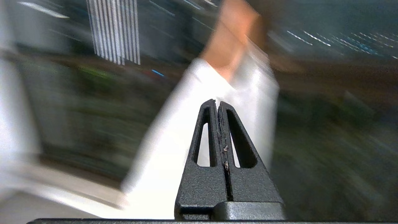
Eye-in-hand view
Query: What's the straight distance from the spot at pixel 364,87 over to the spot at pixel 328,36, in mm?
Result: 221 mm.
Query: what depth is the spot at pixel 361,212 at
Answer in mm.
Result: 882 mm.
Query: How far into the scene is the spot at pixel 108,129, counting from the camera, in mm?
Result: 1122 mm.
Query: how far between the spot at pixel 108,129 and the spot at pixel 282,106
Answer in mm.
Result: 914 mm.
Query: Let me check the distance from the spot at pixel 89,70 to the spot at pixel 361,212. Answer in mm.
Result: 1433 mm.
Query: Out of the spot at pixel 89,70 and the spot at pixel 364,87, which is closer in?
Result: The spot at pixel 364,87.
